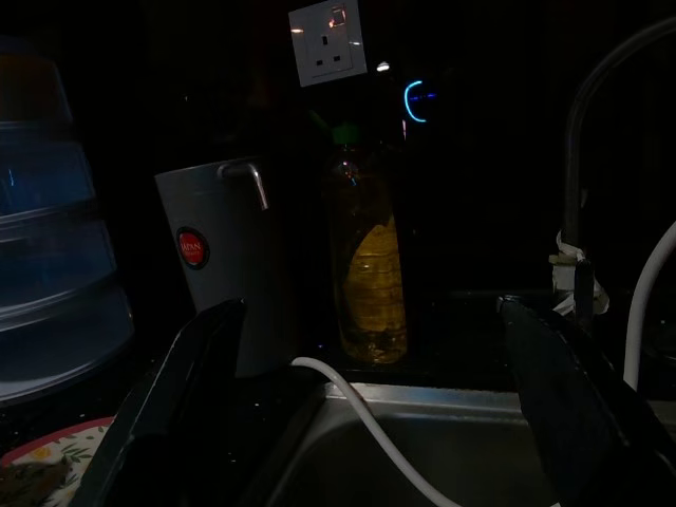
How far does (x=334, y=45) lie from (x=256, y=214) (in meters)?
0.203

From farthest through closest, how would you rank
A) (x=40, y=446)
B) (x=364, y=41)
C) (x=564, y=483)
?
(x=364, y=41)
(x=40, y=446)
(x=564, y=483)

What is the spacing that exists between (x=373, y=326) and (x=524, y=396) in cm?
38.5

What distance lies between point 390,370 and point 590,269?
21.6 cm

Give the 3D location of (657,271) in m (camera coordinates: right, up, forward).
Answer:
(0.238, -0.024, 0.320)

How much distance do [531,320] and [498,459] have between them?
370mm

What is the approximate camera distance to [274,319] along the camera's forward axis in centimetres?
46.6

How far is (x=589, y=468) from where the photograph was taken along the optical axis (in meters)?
0.069

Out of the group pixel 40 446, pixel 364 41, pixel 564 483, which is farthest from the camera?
pixel 364 41

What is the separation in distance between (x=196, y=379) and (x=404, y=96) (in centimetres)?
44.5

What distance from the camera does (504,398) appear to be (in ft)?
1.311

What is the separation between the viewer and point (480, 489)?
0.398m

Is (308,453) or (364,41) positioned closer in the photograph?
(308,453)

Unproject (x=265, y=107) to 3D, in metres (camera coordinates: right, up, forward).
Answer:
(-0.089, 0.164, 0.528)

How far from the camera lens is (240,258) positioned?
0.440 m

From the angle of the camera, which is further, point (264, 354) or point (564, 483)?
point (264, 354)

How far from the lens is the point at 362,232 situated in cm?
44.9

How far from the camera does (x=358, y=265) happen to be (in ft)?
1.526

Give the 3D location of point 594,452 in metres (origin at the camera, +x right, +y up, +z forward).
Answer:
(0.041, -0.034, 0.069)

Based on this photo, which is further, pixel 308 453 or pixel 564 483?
pixel 308 453

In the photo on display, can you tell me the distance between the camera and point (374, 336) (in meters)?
0.475

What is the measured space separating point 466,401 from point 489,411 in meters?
0.022

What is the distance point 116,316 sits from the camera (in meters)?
0.580
